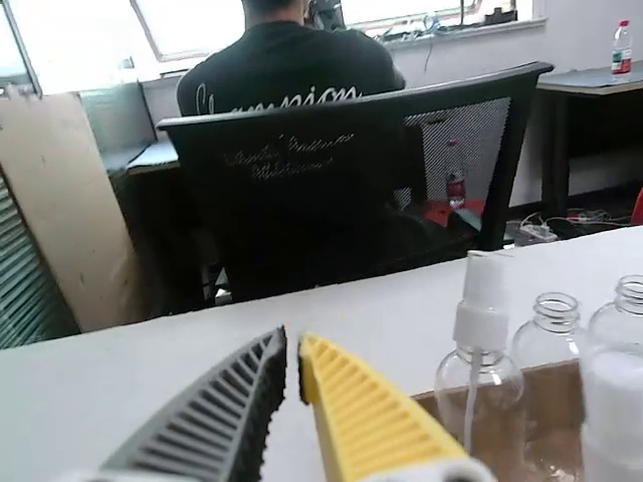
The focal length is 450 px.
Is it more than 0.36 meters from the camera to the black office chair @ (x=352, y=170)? yep
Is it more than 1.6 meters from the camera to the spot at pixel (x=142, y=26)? yep
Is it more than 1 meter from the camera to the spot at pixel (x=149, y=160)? yep
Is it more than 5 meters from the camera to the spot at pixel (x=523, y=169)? nope
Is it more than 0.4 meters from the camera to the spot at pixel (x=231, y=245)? yep
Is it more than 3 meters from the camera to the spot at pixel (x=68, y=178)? nope
